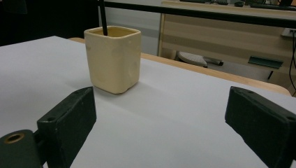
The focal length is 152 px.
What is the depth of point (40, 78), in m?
0.327
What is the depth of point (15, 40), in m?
0.960
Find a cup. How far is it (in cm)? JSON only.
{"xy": [112, 57], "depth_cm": 24.5}
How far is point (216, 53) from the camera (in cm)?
134.3
